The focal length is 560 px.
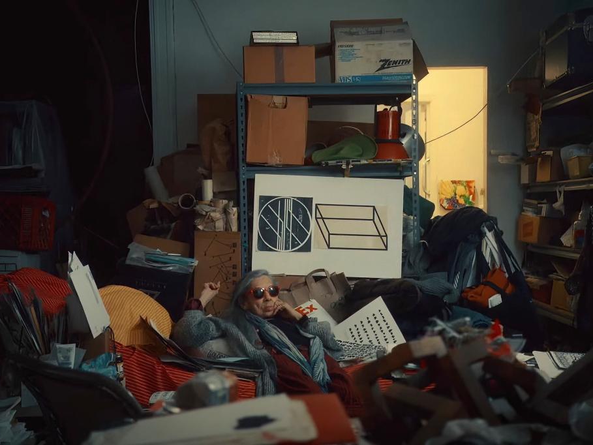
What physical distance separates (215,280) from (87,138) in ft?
6.91

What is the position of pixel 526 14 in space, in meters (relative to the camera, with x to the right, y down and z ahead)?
(1.77, -1.61, 4.31)

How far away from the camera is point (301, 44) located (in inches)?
167

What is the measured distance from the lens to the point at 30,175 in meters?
3.90

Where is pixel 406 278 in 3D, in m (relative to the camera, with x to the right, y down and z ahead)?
(0.65, 0.33, 3.29)

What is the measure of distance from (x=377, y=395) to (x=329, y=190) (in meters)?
2.68

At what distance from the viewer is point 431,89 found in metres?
5.87

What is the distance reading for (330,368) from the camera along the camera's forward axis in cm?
232

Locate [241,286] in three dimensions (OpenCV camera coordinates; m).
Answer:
(-0.25, 0.29, 2.53)

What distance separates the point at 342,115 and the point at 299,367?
8.33ft

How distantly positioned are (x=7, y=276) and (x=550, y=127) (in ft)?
12.3

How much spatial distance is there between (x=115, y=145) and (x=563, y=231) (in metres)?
3.54

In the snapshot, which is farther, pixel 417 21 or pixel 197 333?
pixel 417 21

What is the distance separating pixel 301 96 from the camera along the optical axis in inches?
135

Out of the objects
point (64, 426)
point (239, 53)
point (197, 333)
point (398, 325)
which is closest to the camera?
point (64, 426)

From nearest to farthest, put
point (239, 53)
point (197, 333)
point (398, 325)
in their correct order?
point (197, 333) < point (398, 325) < point (239, 53)

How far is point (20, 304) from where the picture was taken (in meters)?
1.77

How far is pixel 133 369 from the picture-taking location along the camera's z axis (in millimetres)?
2192

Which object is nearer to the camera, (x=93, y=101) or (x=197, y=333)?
(x=197, y=333)

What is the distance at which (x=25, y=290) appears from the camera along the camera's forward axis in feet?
6.62

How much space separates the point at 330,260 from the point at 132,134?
2.21 m

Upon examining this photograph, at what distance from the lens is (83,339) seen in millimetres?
2029

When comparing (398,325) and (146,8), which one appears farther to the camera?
(146,8)
